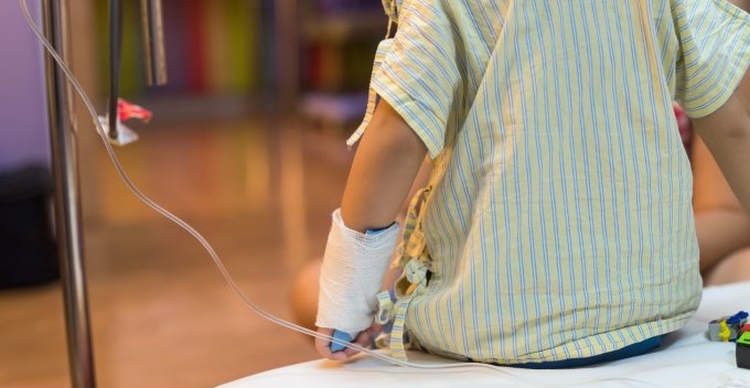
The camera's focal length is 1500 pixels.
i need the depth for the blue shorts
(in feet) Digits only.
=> 5.7
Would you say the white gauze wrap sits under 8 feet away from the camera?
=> yes
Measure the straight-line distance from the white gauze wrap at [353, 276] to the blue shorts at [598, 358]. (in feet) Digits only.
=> 1.0
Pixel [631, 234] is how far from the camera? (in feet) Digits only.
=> 5.6
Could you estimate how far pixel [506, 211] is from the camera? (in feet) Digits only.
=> 5.5
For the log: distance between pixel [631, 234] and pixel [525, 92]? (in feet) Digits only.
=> 0.7
